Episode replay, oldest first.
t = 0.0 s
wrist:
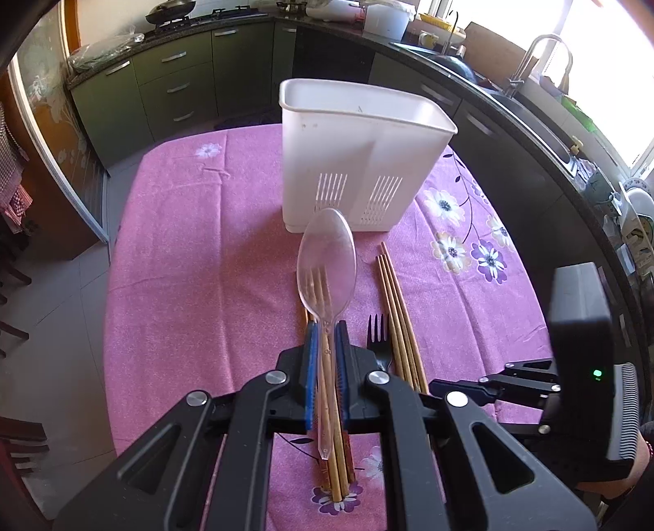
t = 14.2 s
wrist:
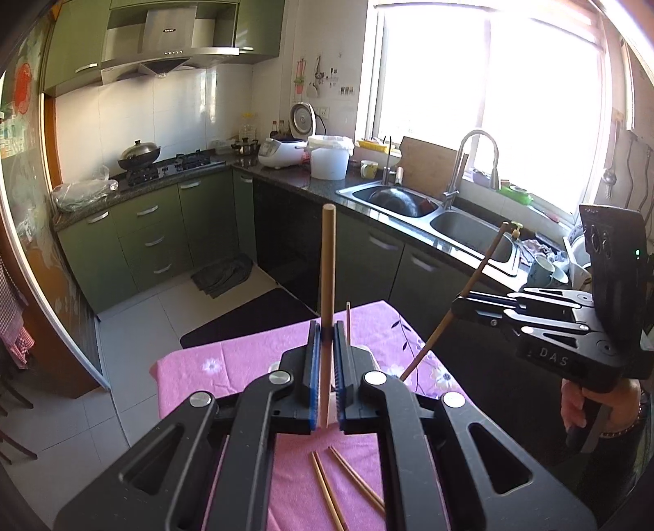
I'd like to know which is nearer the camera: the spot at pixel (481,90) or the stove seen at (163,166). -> the spot at pixel (481,90)
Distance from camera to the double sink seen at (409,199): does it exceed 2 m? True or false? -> false
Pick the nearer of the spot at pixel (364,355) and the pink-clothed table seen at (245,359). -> the spot at pixel (364,355)
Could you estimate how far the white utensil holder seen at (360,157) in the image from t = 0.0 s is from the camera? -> 0.188 m
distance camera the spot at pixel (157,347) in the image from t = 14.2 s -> 1.188 m
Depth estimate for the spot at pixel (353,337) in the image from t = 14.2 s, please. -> 0.554 m
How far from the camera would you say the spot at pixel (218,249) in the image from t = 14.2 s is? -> 1.779 m
